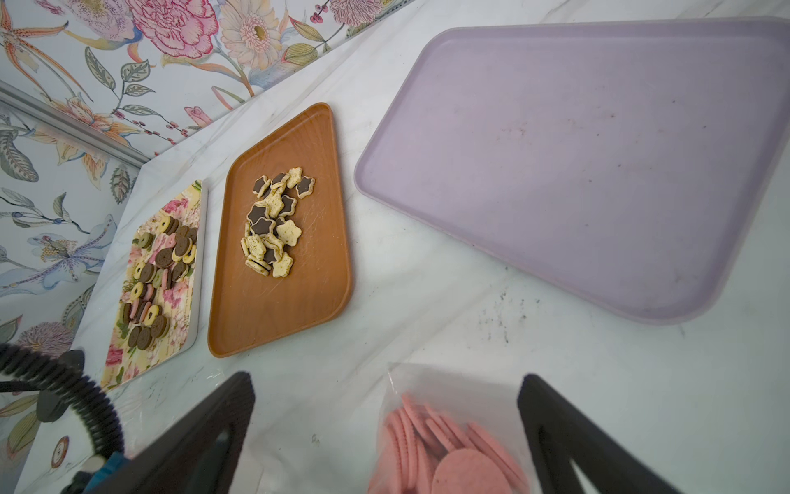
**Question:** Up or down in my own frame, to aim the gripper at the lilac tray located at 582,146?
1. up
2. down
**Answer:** 1.

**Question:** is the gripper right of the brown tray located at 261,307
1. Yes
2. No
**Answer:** 1.

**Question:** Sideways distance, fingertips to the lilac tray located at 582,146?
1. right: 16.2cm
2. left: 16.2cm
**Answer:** 1.

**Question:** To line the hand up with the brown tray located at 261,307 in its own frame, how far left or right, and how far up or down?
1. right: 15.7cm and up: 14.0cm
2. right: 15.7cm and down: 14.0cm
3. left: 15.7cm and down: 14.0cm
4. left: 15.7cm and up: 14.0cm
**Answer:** 3.

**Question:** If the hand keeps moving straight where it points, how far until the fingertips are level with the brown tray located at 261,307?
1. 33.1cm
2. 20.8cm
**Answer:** 2.

